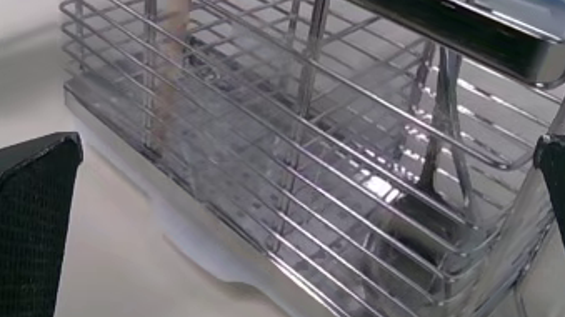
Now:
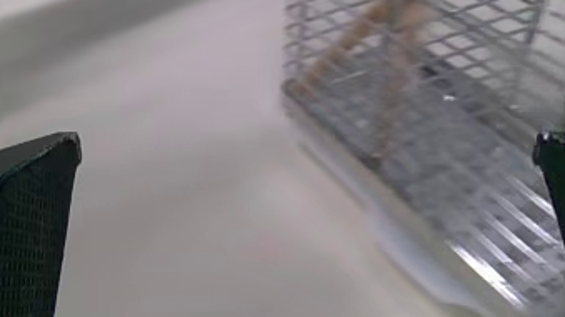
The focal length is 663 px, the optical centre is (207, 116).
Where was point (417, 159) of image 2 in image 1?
[194, 147]
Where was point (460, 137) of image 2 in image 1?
[228, 121]
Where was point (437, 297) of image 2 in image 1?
[221, 279]
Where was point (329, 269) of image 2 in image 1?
[116, 264]
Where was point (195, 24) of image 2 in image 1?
out of view
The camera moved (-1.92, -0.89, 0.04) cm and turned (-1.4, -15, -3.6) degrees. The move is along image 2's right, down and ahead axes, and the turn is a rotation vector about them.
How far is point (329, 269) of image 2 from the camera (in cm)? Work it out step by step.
Match in image 1: (116, 264)
Lens distortion: small
Without the rotation = (116, 264) rotated by (1.4, 15, 3.6) degrees = (282, 246)
Parallax in x = 282 - 329 = -47 px
Pixels from centre = 282 - 207 = 75 px
Depth = (focal length × move right - pixels from centre × move ahead) / parallax = (663 × (-1.92) - 75 × 0.04) / (-47) = (-1272.96 - 3) / (-47) = -1275.96 / (-47) = 27.1 cm
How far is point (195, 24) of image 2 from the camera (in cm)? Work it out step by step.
Match in image 1: out of view, so can't triangulate
Estimated depth ≈ 41.8 cm
